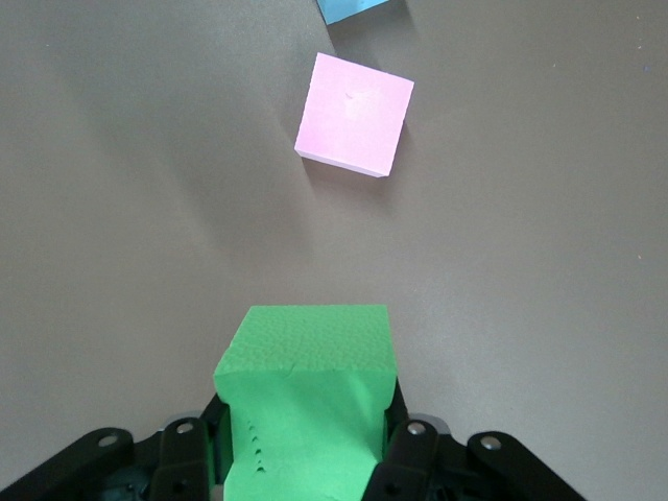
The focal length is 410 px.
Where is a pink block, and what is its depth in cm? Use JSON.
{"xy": [356, 106], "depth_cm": 25.0}
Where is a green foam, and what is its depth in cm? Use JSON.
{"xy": [305, 376], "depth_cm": 12.1}
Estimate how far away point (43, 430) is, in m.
0.348
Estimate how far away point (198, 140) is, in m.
0.310
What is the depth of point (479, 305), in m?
0.334
